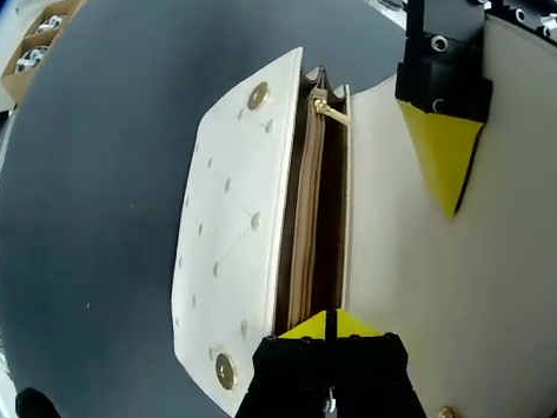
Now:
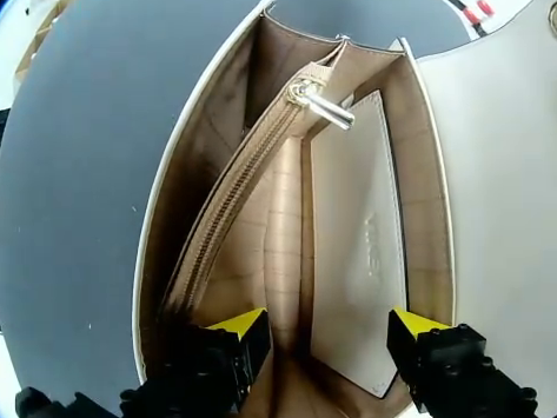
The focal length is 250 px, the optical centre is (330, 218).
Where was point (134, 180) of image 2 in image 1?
[133, 183]
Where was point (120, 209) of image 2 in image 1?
[120, 205]
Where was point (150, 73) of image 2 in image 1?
[144, 97]
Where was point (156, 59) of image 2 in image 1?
[149, 85]
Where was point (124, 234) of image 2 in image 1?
[123, 226]
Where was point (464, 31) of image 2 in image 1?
hidden
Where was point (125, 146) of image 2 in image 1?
[125, 156]
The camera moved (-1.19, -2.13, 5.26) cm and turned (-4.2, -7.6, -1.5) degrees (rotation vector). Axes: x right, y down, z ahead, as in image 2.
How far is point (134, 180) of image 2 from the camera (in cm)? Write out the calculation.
Match in image 1: (133, 183)
Lens distortion: too large to triangulate
Depth ≈ 13.6 cm
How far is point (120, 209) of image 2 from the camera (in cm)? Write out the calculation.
Match in image 1: (120, 205)
Lens distortion: too large to triangulate
Depth ≈ 13.0 cm
